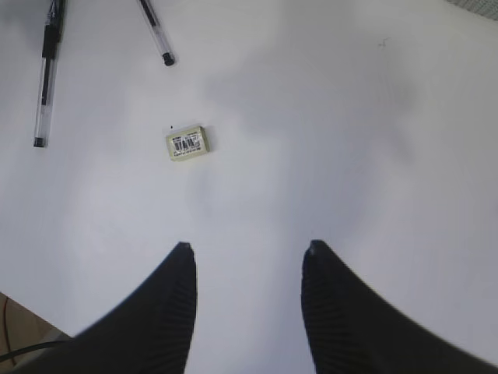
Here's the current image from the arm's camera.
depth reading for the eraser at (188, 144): 321 mm
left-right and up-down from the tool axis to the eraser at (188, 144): Left by 45 mm and down by 38 mm
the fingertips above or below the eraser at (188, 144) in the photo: Below
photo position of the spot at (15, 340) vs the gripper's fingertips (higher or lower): Lower
